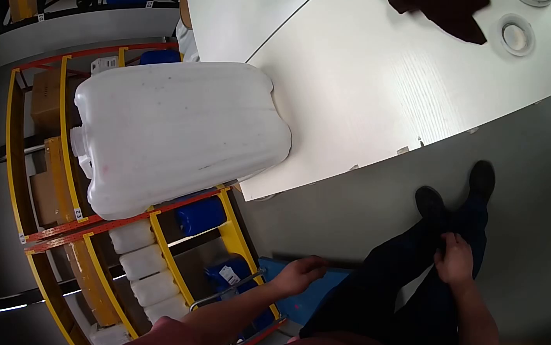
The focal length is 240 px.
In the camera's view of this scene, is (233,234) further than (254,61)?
Yes

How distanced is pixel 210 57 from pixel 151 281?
1.78 metres

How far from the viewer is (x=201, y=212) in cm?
218.4

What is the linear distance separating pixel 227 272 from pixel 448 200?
1874 millimetres

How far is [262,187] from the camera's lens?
60.9 cm

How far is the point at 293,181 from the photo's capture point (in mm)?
517

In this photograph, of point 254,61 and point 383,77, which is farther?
point 254,61

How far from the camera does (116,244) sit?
62.29 inches

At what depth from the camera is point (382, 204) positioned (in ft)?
3.32

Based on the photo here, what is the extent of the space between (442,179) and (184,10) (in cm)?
125.6

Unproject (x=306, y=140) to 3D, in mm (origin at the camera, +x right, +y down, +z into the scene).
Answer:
(59, -62, 458)

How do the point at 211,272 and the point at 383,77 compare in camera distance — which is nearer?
the point at 383,77

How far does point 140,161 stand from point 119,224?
174.1cm

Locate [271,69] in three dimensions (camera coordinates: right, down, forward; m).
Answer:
(-0.010, -0.215, 0.474)

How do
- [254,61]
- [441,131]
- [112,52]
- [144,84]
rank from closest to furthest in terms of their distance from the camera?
[441,131], [144,84], [254,61], [112,52]

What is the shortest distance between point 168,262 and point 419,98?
208.4 centimetres

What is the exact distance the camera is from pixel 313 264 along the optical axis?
50.3 centimetres

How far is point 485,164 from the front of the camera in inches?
26.84

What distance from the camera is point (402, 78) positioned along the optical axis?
11.23 inches

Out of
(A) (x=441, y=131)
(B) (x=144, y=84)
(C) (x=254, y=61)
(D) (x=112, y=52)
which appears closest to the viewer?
(A) (x=441, y=131)

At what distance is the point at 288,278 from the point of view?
0.47 meters

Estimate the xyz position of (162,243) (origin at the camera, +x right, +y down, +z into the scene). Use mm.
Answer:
(-938, 597, 1762)

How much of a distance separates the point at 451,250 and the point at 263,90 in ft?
1.74
